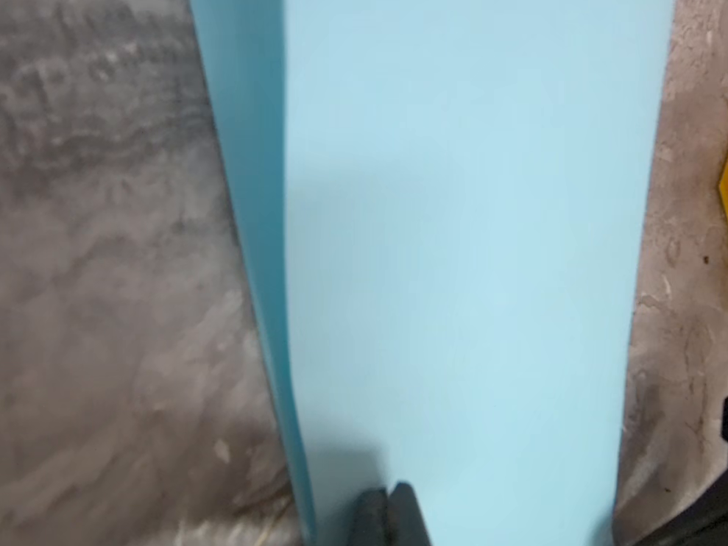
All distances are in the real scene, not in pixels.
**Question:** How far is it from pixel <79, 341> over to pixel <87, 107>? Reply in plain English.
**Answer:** Going straight from pixel <79, 341> to pixel <87, 107> covers 2.8 cm.

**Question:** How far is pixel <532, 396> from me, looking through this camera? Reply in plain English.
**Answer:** From where the picture was taken, pixel <532, 396> is about 11.8 cm away.

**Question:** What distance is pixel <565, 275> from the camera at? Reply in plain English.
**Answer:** The image puts pixel <565, 275> at a depth of 11.7 cm.

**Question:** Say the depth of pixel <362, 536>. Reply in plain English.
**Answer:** The distance between the lens and pixel <362, 536> is 8.4 cm.

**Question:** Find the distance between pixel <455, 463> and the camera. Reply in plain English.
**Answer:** Looking through the camera, pixel <455, 463> is about 10.6 cm away.

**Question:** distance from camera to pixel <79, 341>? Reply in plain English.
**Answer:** The range from the camera to pixel <79, 341> is 6.6 cm.

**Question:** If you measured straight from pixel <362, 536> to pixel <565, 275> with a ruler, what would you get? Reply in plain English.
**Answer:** The distance separating pixel <362, 536> and pixel <565, 275> is roughly 7.0 cm.

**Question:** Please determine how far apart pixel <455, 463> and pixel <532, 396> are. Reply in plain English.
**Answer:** The distance from pixel <455, 463> to pixel <532, 396> is 2.6 cm.

